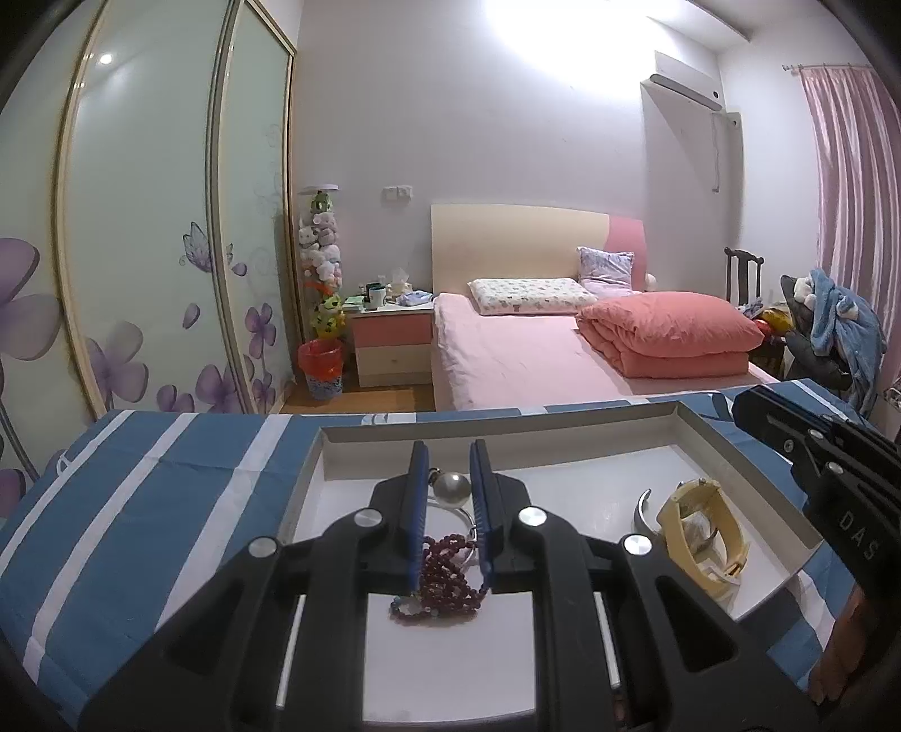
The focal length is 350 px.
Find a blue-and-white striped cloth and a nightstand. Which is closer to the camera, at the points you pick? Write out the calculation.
Blue-and-white striped cloth: pixel (217, 489), depth: about 22.2 cm
Nightstand: pixel (392, 337), depth: about 185.5 cm
Comparison: 22.2 < 185.5
Answer: blue-and-white striped cloth
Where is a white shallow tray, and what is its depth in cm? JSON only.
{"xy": [586, 466], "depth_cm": 25.4}
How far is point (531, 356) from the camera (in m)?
1.255
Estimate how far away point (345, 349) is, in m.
1.985
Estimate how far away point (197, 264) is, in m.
1.002
